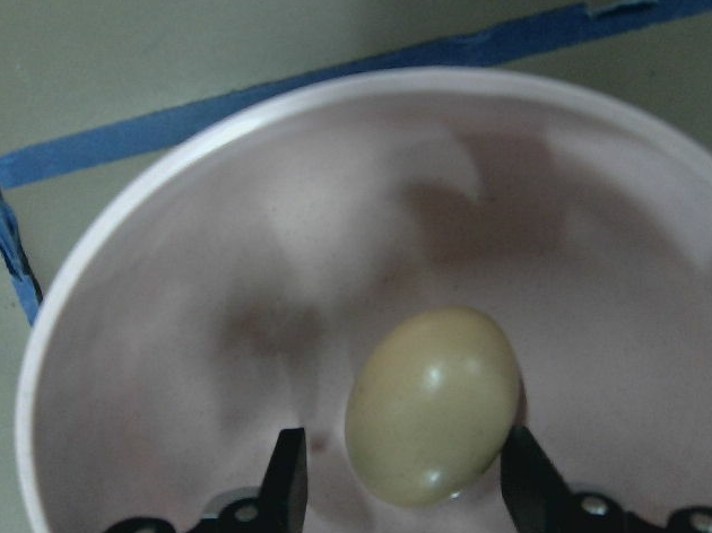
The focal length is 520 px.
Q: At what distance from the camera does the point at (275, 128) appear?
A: The point at (275, 128) is at a depth of 83 mm.
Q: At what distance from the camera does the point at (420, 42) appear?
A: The point at (420, 42) is at a depth of 141 mm.
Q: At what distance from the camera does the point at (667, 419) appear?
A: The point at (667, 419) is at a depth of 125 mm.
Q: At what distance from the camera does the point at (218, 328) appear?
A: The point at (218, 328) is at a depth of 138 mm.
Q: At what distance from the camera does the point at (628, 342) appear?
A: The point at (628, 342) is at a depth of 131 mm.
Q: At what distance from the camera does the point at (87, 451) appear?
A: The point at (87, 451) is at a depth of 109 mm.
